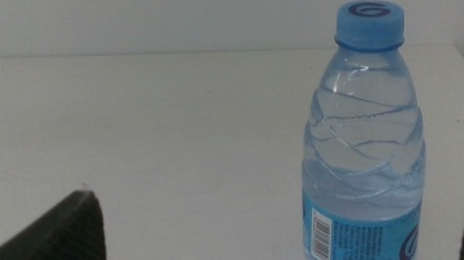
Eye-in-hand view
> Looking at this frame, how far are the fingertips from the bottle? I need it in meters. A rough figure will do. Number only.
0.17
